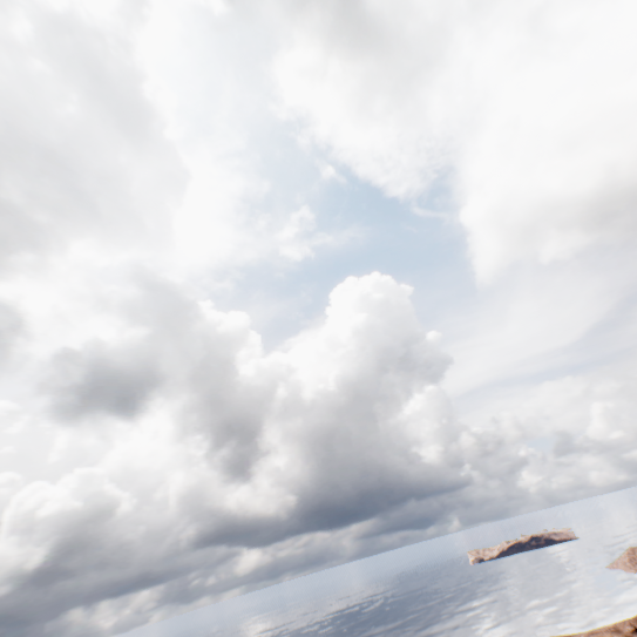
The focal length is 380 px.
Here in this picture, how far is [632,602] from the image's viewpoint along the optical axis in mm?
73959

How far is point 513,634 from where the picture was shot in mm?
73970

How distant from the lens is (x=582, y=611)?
249ft

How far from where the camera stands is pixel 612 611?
71927mm

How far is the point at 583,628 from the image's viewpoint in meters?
68.0

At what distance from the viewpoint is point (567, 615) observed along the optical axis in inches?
3002

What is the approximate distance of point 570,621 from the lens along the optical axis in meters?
72.8

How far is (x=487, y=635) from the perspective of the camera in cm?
7696

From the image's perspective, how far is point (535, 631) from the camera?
7226cm
